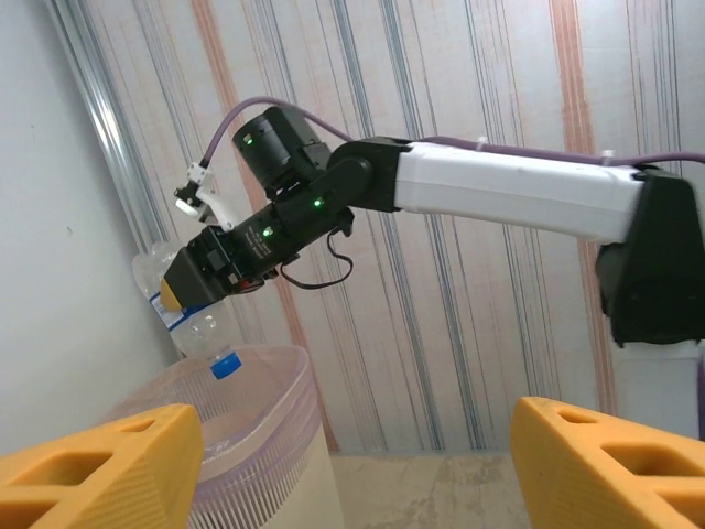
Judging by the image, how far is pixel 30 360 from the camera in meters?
0.68

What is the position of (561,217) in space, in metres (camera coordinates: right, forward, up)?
(0.162, 0.325, 0.033)

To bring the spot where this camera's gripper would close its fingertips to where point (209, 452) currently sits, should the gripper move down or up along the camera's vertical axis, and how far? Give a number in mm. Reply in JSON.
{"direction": "down", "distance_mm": 143}

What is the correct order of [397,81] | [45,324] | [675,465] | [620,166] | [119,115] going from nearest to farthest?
[675,465], [620,166], [397,81], [45,324], [119,115]

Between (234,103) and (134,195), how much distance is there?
277mm

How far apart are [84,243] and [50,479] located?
853mm

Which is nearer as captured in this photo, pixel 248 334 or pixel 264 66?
pixel 264 66

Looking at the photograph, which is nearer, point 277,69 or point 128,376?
point 277,69

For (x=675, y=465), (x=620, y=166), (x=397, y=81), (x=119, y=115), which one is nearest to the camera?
(x=675, y=465)

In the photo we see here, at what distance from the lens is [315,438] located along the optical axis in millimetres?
523

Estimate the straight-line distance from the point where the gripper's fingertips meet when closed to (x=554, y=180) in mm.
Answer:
288

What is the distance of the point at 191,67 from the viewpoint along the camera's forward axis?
737mm

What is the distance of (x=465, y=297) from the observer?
2.365 feet

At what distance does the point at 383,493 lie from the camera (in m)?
0.70

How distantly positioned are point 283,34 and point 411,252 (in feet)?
1.33

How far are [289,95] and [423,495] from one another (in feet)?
2.22

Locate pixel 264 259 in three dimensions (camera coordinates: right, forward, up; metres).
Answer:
(-0.080, 0.412, 0.002)

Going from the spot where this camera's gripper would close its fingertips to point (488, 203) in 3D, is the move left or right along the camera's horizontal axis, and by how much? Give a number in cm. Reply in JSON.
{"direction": "right", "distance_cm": 11.0}

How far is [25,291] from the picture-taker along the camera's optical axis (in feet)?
2.25

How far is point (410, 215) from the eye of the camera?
0.71 metres

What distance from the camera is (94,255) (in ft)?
2.66

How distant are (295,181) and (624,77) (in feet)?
1.60

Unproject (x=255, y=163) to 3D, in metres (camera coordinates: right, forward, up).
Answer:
(-0.085, 0.393, 0.090)

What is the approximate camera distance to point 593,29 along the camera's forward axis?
56.3cm

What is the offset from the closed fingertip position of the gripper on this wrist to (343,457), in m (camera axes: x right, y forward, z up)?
(-0.010, 0.708, -0.333)

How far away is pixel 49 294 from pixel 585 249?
0.87m

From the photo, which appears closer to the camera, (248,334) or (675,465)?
(675,465)
